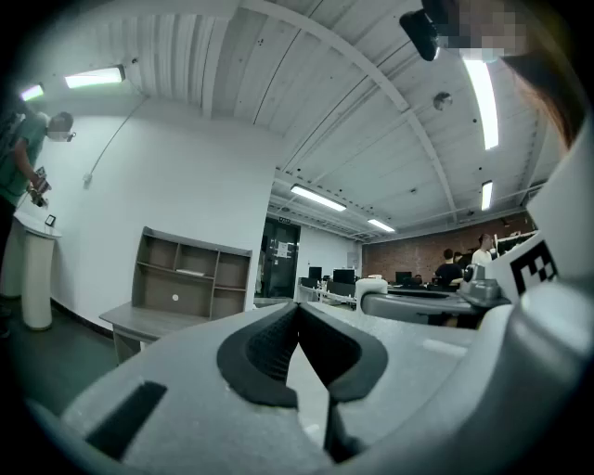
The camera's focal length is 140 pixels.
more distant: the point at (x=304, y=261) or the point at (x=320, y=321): point at (x=304, y=261)
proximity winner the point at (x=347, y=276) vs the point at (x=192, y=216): point at (x=192, y=216)
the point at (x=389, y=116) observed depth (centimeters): 119.3
